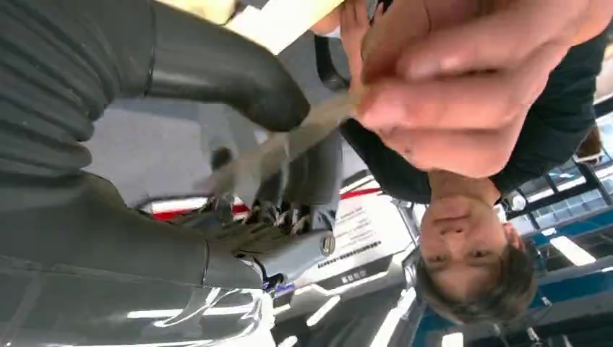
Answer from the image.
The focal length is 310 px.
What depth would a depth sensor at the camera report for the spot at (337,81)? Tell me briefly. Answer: Around 961 mm.
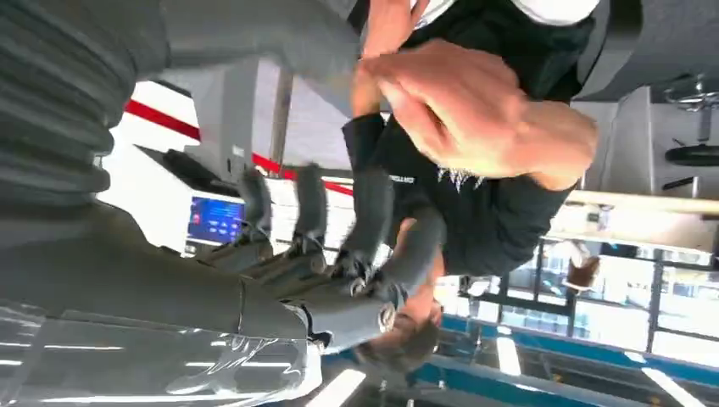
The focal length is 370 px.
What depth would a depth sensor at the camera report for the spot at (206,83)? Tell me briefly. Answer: Around 1308 mm.
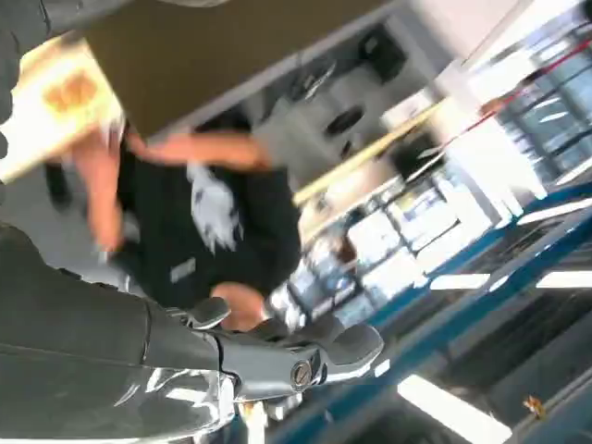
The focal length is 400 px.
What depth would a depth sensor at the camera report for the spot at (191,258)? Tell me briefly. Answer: Around 964 mm.
